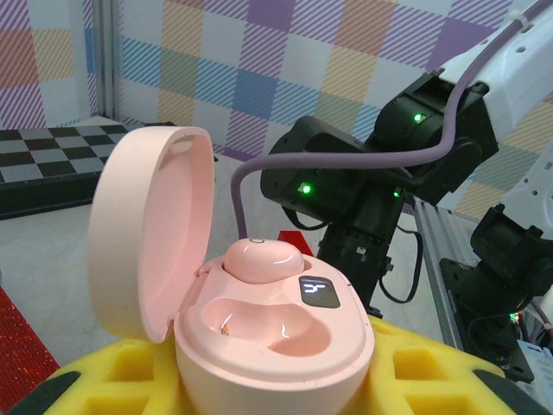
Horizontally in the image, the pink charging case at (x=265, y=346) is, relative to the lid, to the right.
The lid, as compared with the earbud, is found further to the left in the image.
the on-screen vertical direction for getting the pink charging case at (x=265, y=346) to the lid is up
